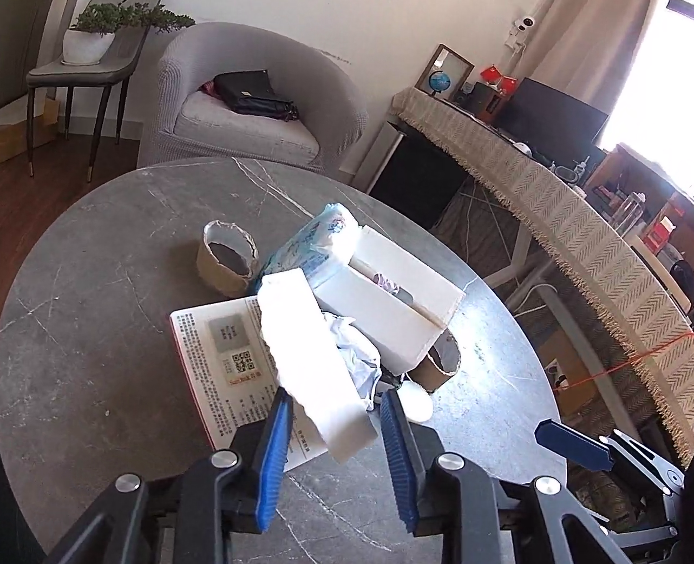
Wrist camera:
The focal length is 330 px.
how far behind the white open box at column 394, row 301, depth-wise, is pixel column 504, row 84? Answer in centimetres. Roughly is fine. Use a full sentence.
Along the optical axis, pixel column 504, row 84 is offset behind the white open box at column 394, row 301 by 125 cm.
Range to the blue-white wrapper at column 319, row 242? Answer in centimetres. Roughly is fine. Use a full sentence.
Seen from the camera, the blue-white wrapper at column 319, row 242 lies at a depth of 17 cm.
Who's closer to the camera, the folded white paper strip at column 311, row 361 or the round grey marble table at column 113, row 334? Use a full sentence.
When the folded white paper strip at column 311, row 361 and the round grey marble table at column 113, row 334 are compared by distance to the camera, the closer is the folded white paper strip.
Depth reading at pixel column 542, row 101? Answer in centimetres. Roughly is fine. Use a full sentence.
Relative to the camera, pixel column 542, row 101 sits at a depth of 124 cm.
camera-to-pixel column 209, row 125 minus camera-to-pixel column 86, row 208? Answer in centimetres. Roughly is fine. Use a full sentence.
The distance from the camera to pixel column 209, row 125 minus the distance to pixel column 86, row 208 comes out to 66 cm.
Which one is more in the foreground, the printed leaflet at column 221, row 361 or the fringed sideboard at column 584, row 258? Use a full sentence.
When the printed leaflet at column 221, row 361 and the fringed sideboard at column 584, row 258 are compared by distance to the camera, the closer is the printed leaflet.
